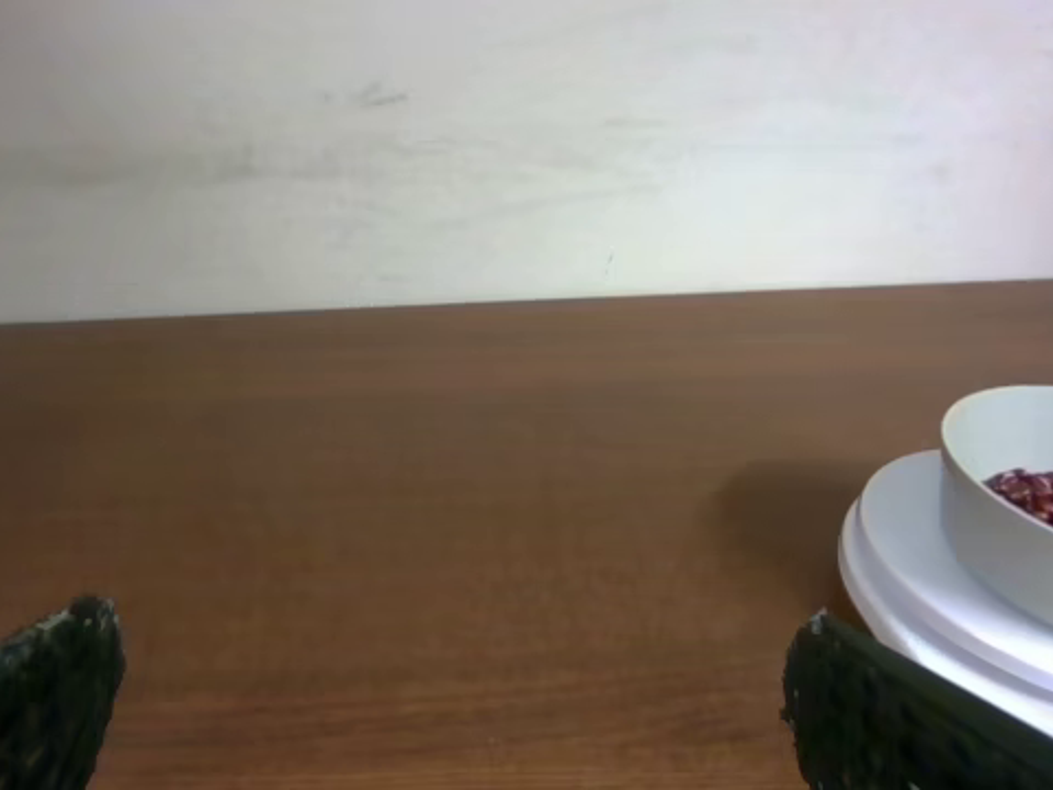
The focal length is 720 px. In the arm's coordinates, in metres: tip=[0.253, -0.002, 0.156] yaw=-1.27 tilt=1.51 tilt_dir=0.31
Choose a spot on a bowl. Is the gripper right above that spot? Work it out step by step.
Bowl: at (1043, 429)
Going straight down, the gripper lands: below the picture
Offset right in the picture: about 0.247 m
Offset up in the picture: about 0.196 m
Picture right, in the arm's axes = (cos(yaw), sin(yaw)) = (cos(-1.27), sin(-1.27)) = (0.296, -0.955)
Picture up, in the arm's axes = (-sin(yaw), cos(yaw)) = (0.955, 0.296)
Move = offset right * picture right + offset up * picture up = 0.247 * (0.296, -0.955) + 0.196 * (0.955, 0.296) = (0.260, -0.178) m
Goal = tip + move = (0.253, -0.002) + (0.260, -0.178) = (0.513, -0.180) m
Length of the move = sqrt(0.260^2 + (-0.178)^2) = 0.315 m
Lined up (within 0.02 m)? 0.315 >= 0.02, so no
